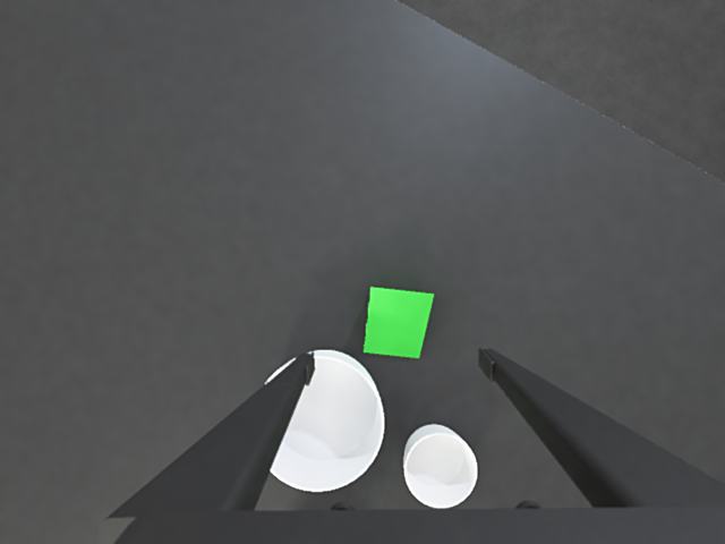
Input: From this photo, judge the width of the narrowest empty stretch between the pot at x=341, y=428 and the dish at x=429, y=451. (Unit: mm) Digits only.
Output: 32
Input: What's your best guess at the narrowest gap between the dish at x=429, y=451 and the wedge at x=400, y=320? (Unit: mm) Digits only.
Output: 65
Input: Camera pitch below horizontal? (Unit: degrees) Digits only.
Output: 87
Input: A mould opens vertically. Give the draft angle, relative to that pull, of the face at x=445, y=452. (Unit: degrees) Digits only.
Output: 90
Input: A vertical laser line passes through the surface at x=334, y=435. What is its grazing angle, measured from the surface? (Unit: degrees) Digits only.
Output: 90
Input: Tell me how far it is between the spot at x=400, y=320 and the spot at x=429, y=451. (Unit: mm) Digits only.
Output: 135
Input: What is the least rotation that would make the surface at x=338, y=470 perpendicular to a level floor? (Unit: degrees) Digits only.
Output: 4
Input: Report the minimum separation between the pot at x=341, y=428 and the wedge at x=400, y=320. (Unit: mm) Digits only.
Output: 11
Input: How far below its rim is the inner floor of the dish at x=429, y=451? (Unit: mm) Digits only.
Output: 25
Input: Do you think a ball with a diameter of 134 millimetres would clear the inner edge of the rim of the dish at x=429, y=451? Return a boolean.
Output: false
